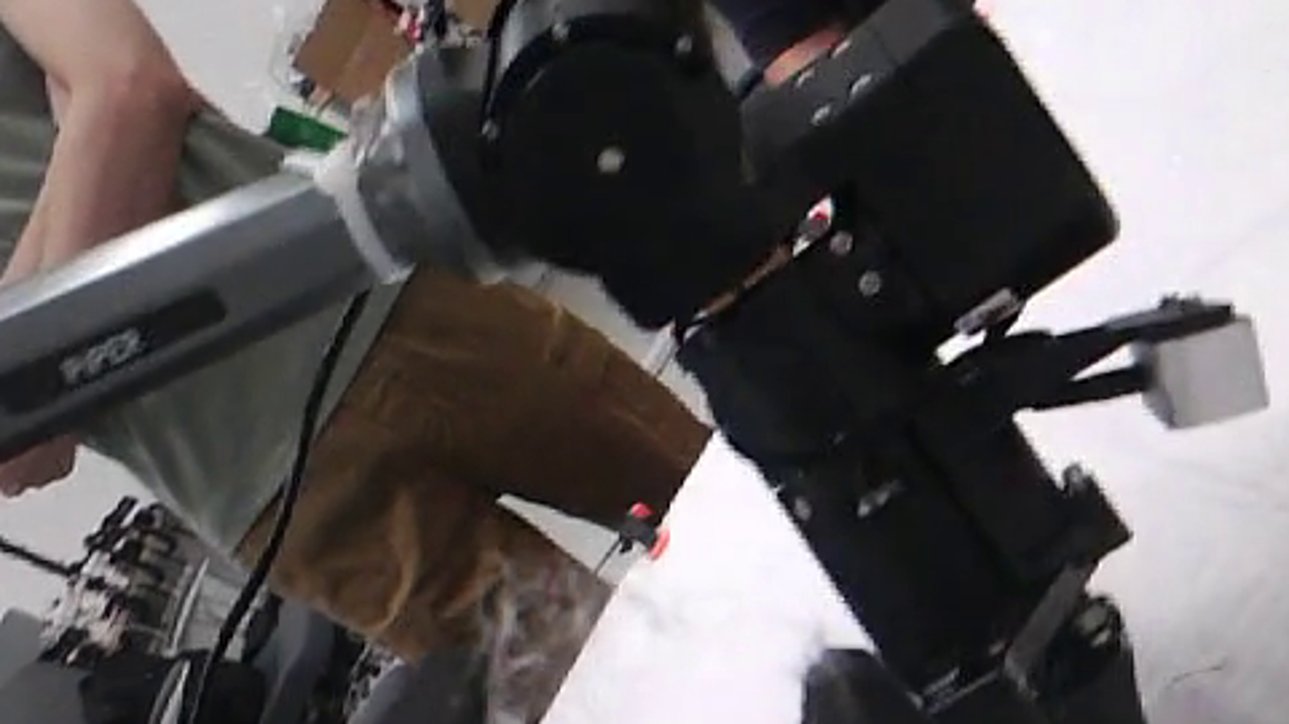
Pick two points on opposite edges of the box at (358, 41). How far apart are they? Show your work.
Real size ≈ 23.5 cm
Endpoints: (327, 92), (382, 3)
Size in the image = √((382 − 327)² + (92 − 3)²) = 105 px
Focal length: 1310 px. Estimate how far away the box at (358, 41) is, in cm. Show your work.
Depth = focal length × real size / size in the image = 1310 × 23.5 / 105 = 293.2 cm
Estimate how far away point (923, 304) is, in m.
0.27
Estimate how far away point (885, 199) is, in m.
0.27
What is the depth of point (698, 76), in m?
0.26
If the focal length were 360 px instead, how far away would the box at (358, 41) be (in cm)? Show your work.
Depth = focal length × real size / size in the image = 360 × 23.5 / 105 = 80.6 cm
